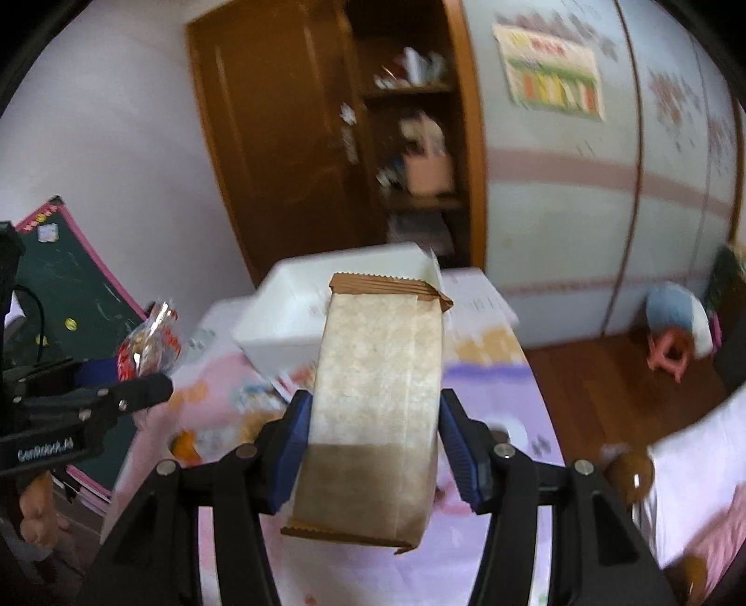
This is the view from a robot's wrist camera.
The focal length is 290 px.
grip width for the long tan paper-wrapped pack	5.1 centimetres
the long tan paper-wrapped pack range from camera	9.6 centimetres
